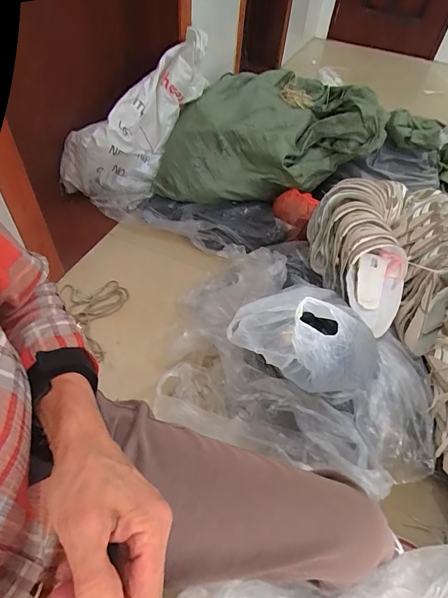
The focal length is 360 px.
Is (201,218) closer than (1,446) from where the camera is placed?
No

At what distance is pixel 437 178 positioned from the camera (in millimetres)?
1397

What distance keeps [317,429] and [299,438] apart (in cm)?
14.7

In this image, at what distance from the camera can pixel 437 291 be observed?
35.20 inches

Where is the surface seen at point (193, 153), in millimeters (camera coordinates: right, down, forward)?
(-105, -507, 1243)

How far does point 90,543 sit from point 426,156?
1.527 metres

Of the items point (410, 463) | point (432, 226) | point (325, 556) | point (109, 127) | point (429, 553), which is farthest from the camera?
point (109, 127)

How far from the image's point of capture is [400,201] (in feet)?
3.282

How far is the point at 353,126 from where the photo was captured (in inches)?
47.85

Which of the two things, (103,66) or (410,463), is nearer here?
(410,463)

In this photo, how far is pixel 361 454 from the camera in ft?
2.177

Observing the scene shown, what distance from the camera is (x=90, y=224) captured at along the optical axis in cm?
131.8

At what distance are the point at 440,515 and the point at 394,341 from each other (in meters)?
0.363

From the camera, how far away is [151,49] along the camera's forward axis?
1.238 m

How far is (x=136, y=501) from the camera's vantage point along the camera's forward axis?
8.30 inches

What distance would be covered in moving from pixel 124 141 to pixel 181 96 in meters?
0.276

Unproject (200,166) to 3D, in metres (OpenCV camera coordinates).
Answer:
(-0.083, -0.461, 1.239)

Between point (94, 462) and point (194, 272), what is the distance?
3.318 feet

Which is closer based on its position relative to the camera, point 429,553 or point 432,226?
point 429,553

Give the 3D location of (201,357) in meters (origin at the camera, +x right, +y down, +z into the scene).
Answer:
(-0.055, 0.141, 0.858)

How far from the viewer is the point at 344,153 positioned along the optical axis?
1301 millimetres

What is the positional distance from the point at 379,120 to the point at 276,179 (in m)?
0.398

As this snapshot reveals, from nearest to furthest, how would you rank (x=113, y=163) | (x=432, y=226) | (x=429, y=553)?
(x=429, y=553) → (x=432, y=226) → (x=113, y=163)
